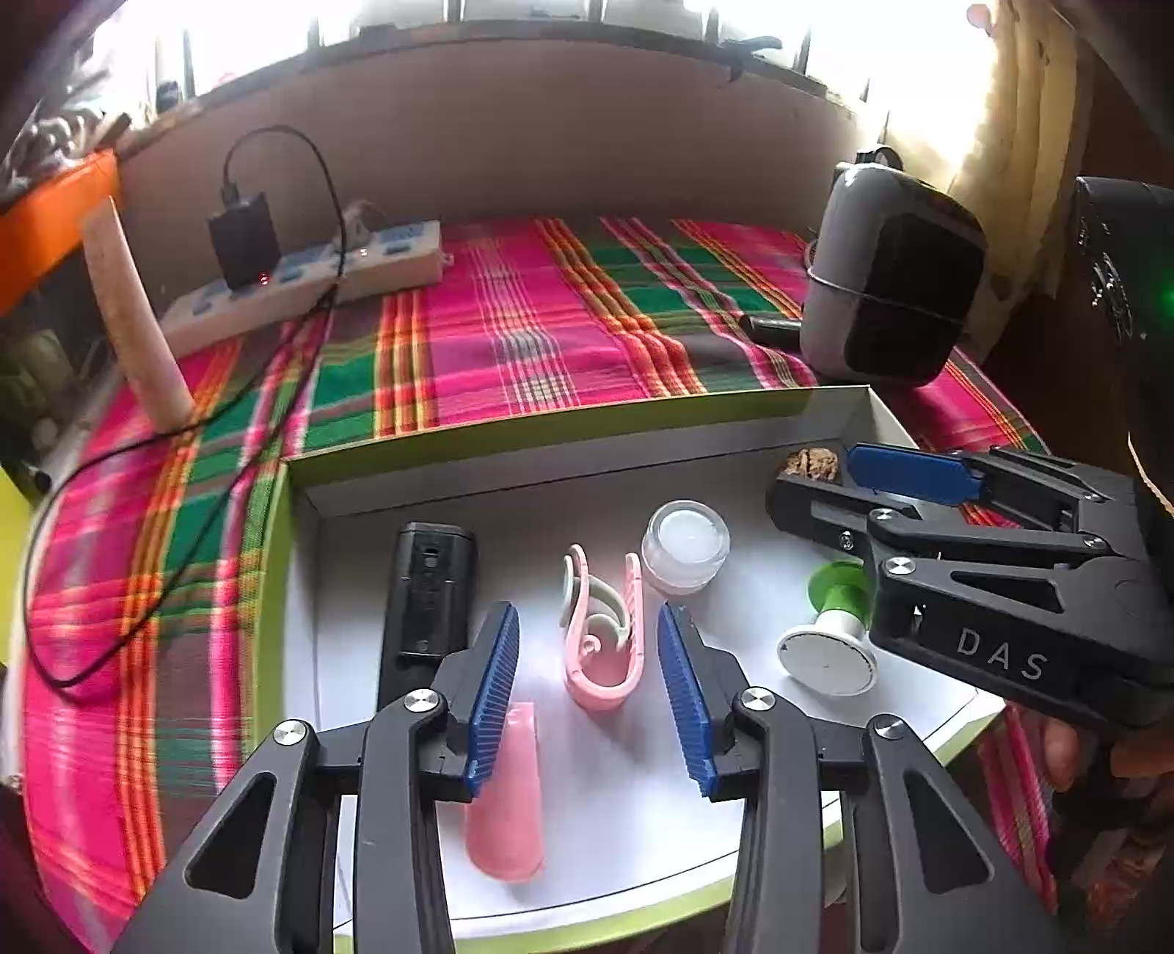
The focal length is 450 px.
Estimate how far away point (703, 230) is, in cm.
38.7
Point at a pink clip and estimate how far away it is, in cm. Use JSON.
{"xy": [605, 627], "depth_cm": 12.4}
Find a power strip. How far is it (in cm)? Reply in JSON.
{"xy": [401, 256], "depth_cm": 25.5}
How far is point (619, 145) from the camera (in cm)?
36.3
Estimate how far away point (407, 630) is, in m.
0.110
